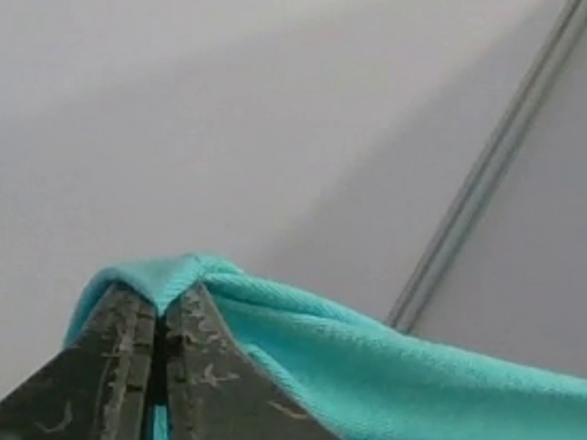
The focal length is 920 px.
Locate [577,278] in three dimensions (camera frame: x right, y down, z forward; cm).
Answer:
(33.0, 6.8, 114.4)

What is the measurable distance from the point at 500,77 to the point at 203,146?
1.385 ft

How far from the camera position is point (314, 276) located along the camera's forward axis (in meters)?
1.159

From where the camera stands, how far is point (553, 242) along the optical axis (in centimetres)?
117.1

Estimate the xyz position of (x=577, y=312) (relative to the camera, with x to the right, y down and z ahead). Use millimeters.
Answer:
(326, 107, 1135)

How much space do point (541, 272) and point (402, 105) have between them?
26.9cm

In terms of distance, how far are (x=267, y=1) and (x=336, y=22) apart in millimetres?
96

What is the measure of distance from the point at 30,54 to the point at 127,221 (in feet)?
0.720

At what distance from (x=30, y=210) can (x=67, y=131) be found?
0.089m

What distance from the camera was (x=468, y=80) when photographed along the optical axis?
1.158 metres

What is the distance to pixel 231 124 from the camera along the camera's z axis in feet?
3.251

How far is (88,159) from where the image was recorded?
91.1 cm

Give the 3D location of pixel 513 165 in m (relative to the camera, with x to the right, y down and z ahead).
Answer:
(0.278, -0.072, 1.231)

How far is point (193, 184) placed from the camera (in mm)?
996

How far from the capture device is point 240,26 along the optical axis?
37.09 inches

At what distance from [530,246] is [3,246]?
2.142ft

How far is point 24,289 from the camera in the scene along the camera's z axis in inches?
36.79

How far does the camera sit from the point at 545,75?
1206 mm
